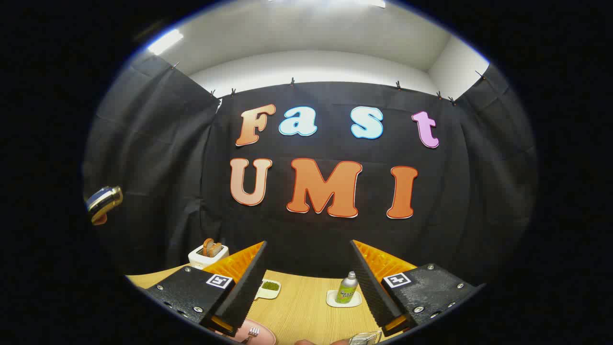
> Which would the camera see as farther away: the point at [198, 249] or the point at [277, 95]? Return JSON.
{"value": "point at [277, 95]"}
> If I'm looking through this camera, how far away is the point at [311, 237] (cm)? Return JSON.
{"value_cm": 79.4}
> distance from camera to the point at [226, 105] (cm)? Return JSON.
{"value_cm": 100.7}
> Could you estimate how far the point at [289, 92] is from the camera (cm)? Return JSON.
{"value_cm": 91.3}
